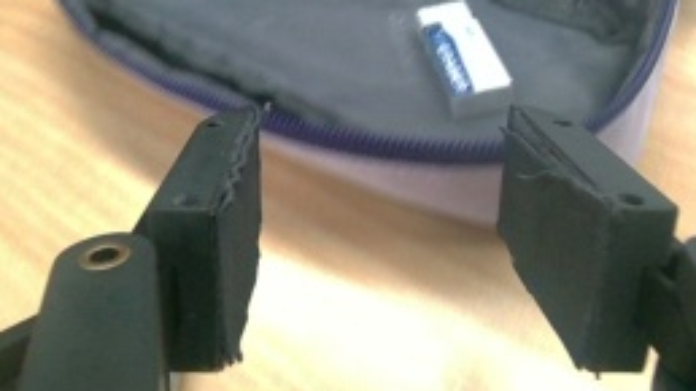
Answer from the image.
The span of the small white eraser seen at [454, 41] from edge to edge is 0.7 in.
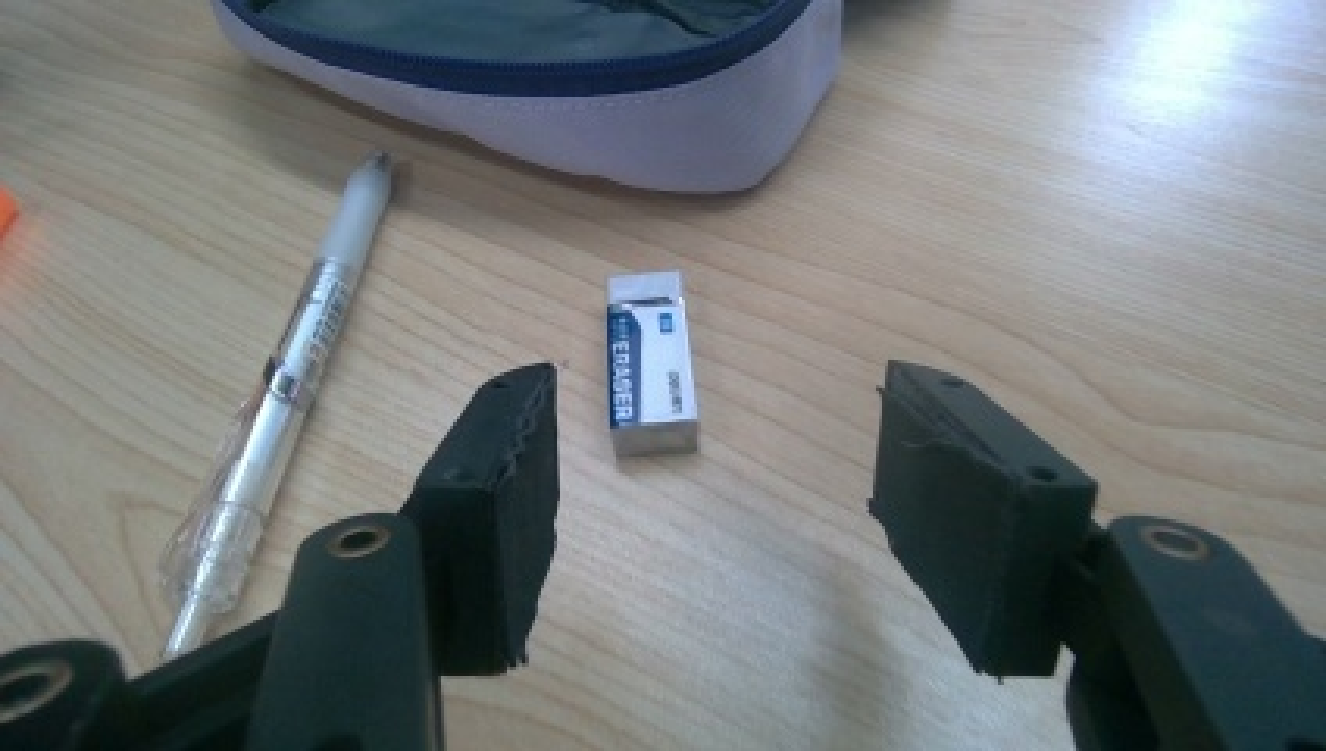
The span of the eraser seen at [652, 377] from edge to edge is 0.7 in.
